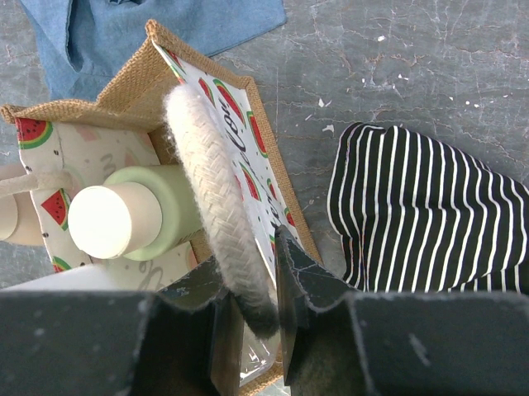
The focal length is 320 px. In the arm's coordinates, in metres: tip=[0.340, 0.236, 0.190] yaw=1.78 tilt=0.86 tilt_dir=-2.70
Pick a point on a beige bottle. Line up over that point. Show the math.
Beige bottle: pixel (19, 220)
Where the gripper would land: (307, 205)
Offset right in the image ≈ -0.196 m
Offset up in the image ≈ -0.004 m
Image right, in the arm's axes = (cos(yaw), sin(yaw)) = (cos(1.78), sin(1.78)) = (-0.208, 0.978)
Image up, in the arm's axes = (-sin(yaw), cos(yaw)) = (-0.978, -0.208)
Move = offset right × image right + offset up × image up = -0.196 × (-0.208, 0.978) + (-0.004) × (-0.978, -0.208) = (0.045, -0.191) m
Goal = tip + move = (0.340, 0.236) + (0.045, -0.191) = (0.385, 0.045) m
Length of the move = √(0.045² + (-0.191)²) = 0.196 m
Lined up before moving (within 0.02 m)? 0.196 ≥ 0.02, so no
